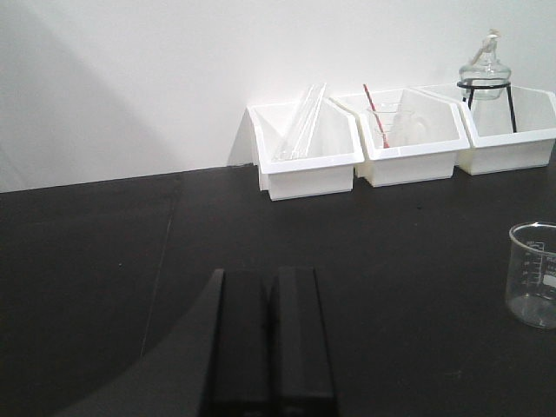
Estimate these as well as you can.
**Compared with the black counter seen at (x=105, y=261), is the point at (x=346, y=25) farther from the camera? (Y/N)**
Y

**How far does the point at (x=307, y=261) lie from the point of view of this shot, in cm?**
I'd estimate 48.2 centimeters.

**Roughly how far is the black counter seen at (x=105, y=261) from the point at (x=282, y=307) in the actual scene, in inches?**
About 18.6 inches, straight-line.

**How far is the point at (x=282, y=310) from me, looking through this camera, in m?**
Around 0.094 meters.

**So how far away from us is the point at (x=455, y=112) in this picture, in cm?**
Roughly 65.7 centimeters.

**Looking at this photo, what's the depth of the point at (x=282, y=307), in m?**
0.095 meters from the camera.

